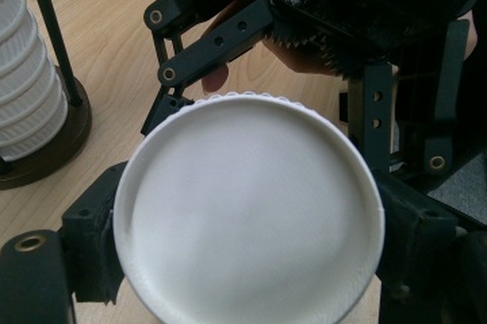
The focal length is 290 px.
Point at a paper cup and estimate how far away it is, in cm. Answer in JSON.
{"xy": [248, 209], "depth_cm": 7.2}
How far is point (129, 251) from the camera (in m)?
0.073
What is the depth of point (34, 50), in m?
0.150
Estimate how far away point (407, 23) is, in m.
0.094
